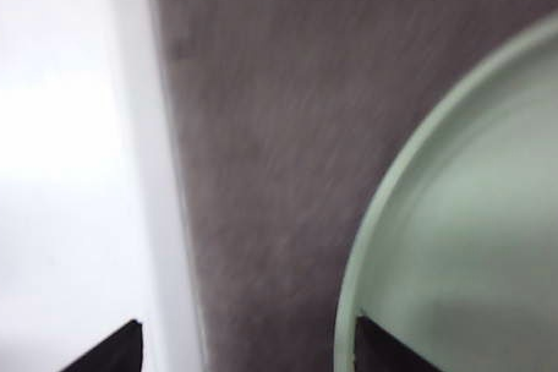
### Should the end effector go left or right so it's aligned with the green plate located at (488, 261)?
right

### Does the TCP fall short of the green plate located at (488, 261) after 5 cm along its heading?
yes

